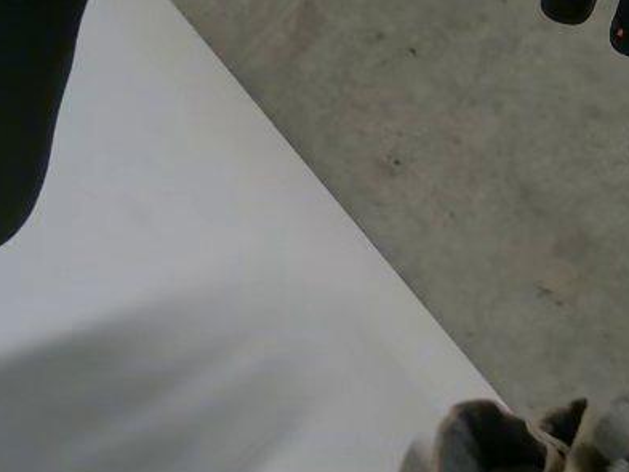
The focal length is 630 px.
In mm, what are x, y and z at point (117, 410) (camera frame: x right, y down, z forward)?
(-75, 66, 253)

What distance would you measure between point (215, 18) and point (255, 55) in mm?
67

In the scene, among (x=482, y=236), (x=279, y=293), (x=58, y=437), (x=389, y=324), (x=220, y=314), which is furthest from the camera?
(x=482, y=236)

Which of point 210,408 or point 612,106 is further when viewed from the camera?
point 612,106

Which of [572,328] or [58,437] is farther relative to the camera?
[572,328]

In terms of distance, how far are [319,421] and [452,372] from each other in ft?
0.865

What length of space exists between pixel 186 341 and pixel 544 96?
0.451m

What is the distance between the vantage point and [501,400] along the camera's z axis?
25.36 inches

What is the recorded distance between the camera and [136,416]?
25.9 centimetres

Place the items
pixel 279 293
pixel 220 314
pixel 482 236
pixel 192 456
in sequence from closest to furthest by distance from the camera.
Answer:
pixel 192 456 < pixel 220 314 < pixel 279 293 < pixel 482 236

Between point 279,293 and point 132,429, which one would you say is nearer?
point 132,429

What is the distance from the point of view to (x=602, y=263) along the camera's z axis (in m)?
0.601

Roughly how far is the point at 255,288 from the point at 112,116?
5.74 inches

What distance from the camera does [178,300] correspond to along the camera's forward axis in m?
0.333

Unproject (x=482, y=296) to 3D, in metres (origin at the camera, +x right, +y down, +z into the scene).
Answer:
(0.175, 0.063, 0.646)

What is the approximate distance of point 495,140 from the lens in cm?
62.5

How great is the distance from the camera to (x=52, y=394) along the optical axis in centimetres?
23.7

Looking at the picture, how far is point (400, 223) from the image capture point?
66.9cm

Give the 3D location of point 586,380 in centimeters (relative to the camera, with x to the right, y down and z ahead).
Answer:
(27.3, 14.5, 61.8)

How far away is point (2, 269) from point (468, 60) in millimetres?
500

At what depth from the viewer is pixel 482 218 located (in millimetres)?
638

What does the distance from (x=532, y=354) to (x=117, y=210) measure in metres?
0.456

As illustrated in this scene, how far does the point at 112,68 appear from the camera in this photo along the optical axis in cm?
47.1
